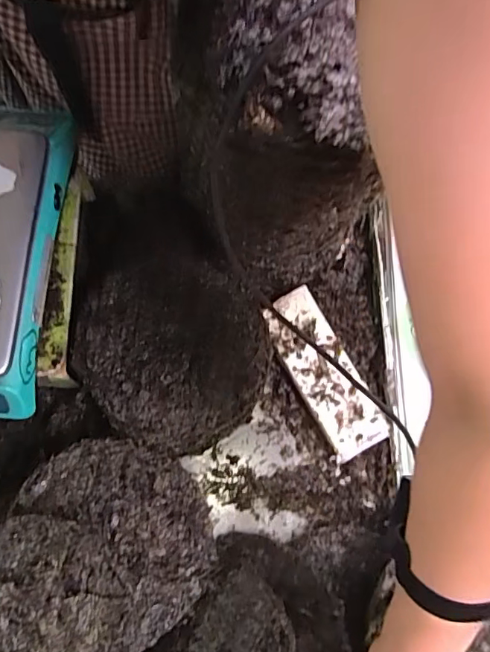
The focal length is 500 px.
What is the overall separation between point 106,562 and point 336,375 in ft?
1.048

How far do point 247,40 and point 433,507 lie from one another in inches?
12.30

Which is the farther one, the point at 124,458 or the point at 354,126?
the point at 124,458

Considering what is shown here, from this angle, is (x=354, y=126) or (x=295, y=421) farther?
(x=295, y=421)

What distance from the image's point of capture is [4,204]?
432mm

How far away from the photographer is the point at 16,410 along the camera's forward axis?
0.446 metres

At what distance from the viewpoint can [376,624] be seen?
0.484 meters

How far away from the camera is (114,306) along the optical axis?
20.24 inches

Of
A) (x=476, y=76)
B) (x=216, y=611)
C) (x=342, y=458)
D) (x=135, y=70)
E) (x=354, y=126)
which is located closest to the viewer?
(x=476, y=76)

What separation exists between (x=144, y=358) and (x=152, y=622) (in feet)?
0.822

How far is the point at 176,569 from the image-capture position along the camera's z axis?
1.505 feet

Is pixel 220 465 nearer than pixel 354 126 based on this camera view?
No

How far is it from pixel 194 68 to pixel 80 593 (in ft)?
1.394

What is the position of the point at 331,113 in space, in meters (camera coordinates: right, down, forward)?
(0.050, -0.125, 0.301)

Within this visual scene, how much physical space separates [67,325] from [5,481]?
0.189 metres

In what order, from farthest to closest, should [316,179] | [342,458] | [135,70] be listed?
1. [342,458]
2. [135,70]
3. [316,179]

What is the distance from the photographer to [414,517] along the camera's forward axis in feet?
1.116

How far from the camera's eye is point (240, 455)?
1.892ft

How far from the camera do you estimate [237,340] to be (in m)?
0.521

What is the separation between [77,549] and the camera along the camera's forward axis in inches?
17.04

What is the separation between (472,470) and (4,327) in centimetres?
36.0

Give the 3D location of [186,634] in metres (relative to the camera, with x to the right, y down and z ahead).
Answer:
(-0.056, 0.295, 0.456)

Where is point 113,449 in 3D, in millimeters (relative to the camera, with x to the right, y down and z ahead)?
(-135, 127, 498)
